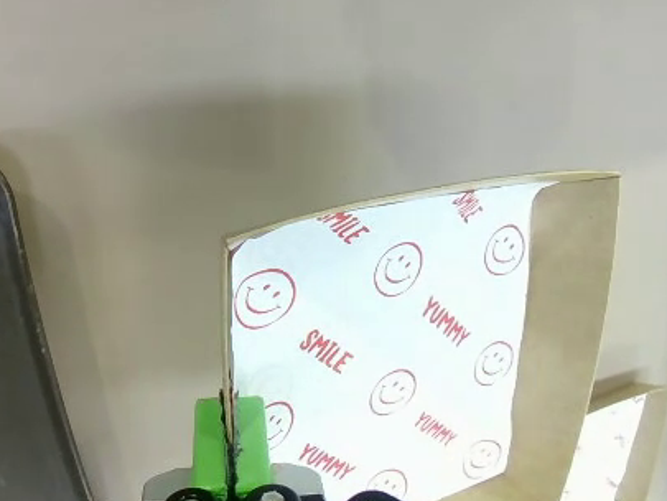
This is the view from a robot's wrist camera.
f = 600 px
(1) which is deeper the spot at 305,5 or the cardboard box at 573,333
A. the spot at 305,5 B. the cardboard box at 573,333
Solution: A. the spot at 305,5
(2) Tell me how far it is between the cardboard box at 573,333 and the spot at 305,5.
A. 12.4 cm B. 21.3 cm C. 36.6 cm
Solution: B. 21.3 cm
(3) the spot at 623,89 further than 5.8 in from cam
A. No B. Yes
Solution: B. Yes
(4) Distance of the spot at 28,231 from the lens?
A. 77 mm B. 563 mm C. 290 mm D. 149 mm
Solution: C. 290 mm
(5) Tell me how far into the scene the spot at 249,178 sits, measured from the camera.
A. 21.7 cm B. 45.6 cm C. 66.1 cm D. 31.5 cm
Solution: D. 31.5 cm
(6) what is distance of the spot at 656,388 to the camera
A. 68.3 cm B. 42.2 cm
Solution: B. 42.2 cm
